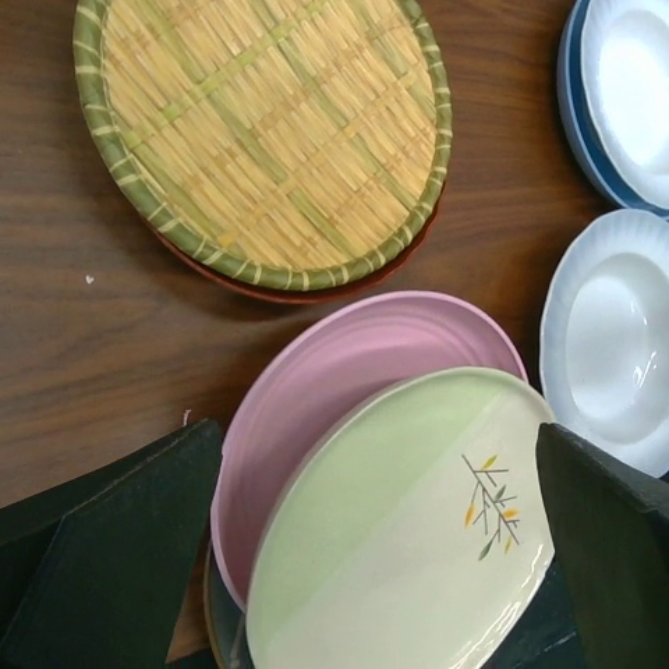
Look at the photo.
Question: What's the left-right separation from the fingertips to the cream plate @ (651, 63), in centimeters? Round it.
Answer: Around 21 centimeters to the right.

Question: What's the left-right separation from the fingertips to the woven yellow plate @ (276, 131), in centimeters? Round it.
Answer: Around 5 centimeters to the left.

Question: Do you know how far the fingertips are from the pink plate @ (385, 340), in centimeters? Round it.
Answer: Distance is 15 centimeters.

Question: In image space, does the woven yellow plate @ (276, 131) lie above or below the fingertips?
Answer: In the picture, the woven yellow plate @ (276, 131) is above the fingertips.

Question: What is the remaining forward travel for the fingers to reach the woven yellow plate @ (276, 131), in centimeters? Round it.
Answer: Still 17 centimeters.

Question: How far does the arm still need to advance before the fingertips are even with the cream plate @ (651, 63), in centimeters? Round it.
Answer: That'd be 38 centimeters.

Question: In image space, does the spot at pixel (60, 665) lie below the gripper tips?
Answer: Yes.

